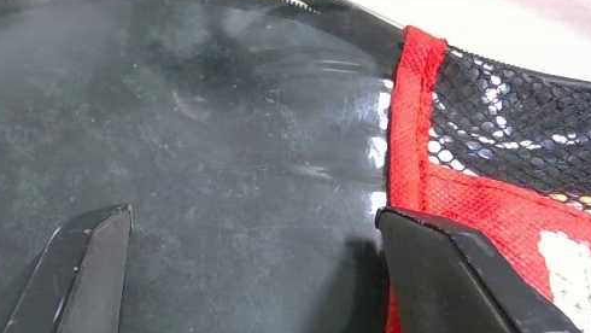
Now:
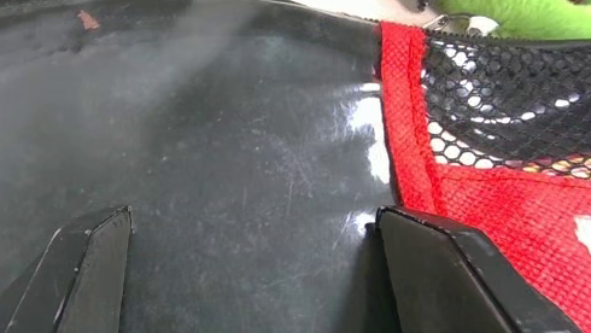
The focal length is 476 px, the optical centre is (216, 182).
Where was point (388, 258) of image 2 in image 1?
on the gripper
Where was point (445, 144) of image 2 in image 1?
moved
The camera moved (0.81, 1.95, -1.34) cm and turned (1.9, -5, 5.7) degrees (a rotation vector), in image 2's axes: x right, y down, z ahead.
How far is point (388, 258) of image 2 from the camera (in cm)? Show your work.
Match in image 1: it moves with the camera, so can't triangulate
Estimated depth ≈ 10.3 cm
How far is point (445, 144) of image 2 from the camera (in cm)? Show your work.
Match in image 1: it moved, so can't triangulate
Estimated depth ≈ 11.4 cm
